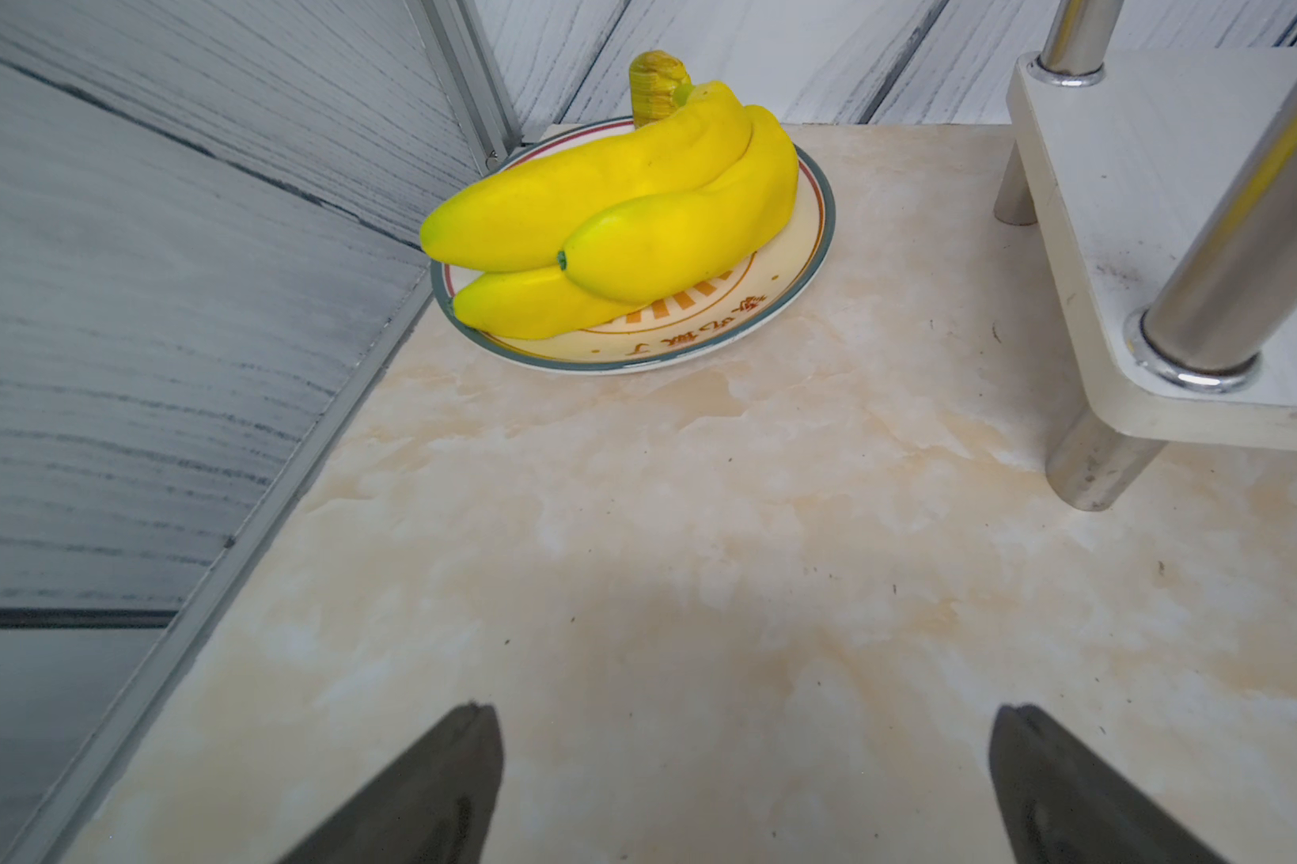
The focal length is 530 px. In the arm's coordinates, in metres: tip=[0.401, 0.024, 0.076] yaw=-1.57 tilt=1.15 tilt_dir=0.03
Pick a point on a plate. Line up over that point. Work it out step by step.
Plate: pixel (718, 309)
Where the gripper would land: (742, 779)
Offset right in the picture: about -0.007 m
Offset up in the picture: about 0.167 m
Picture right, in the arm's axes = (cos(yaw), sin(yaw)) = (cos(-1.57), sin(-1.57)) = (0.001, -1.000)
Picture up, in the arm's axes = (-sin(yaw), cos(yaw)) = (1.000, 0.001)
Move = offset right * picture right + offset up * picture up = -0.007 * (0.001, -1.000) + 0.167 * (1.000, 0.001) = (0.167, 0.007) m
Target = tip + move = (0.401, 0.024) + (0.167, 0.007) = (0.568, 0.031) m
Length of the move = sqrt(0.167^2 + 0.007^2) = 0.167 m
Lined up already (within 0.02 m)? 0.167 >= 0.02, so no
